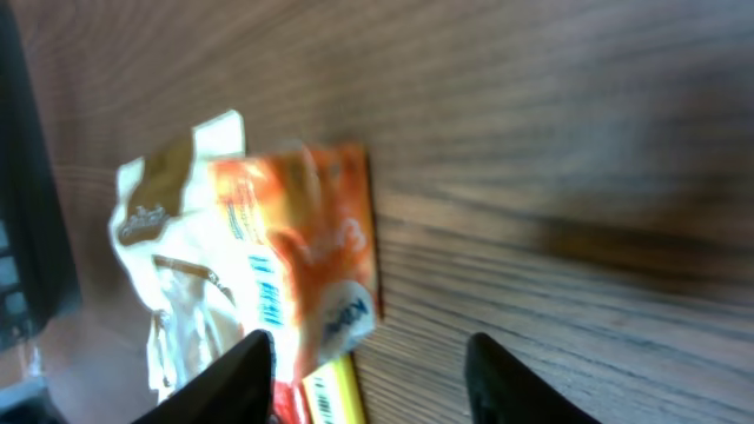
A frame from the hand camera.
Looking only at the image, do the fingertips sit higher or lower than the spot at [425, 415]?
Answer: higher
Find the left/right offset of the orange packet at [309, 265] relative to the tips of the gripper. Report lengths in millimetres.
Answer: left by 20
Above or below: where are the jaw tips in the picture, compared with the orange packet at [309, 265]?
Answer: below
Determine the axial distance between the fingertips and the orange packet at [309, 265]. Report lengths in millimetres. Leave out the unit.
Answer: 31
